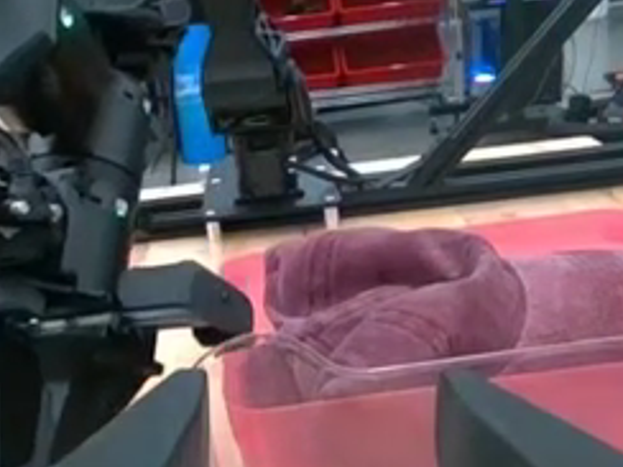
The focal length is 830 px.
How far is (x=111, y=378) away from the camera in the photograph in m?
0.34

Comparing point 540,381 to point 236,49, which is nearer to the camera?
point 540,381

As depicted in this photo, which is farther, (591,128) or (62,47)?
(591,128)

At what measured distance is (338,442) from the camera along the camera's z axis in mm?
354

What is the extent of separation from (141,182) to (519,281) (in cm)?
20.2

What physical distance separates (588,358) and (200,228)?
49.2cm

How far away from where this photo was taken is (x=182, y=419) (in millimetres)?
87

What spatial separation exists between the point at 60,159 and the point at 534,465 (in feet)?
1.01

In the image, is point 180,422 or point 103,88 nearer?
point 180,422

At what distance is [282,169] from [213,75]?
11.7 cm

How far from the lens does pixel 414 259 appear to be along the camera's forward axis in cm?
47.0

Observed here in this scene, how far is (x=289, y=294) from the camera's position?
0.49 meters

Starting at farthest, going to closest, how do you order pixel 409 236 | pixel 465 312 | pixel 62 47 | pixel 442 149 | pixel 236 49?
pixel 442 149 > pixel 236 49 > pixel 409 236 > pixel 465 312 > pixel 62 47

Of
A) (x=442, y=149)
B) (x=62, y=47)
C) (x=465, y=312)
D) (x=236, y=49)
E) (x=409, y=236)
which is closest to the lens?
(x=62, y=47)

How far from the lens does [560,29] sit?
0.76m

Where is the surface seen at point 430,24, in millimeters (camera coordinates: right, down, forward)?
(470, -839, 3402)

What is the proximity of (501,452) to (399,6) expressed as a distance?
343.1 cm

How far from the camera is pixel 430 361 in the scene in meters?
0.36

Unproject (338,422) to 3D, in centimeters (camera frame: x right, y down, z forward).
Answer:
(1.1, 8.0, 35.0)

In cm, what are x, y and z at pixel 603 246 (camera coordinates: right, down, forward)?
(17.0, 0.8, 49.8)

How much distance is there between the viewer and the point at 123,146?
0.36 metres

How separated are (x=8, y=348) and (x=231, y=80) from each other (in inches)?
15.56

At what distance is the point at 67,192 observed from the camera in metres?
0.34
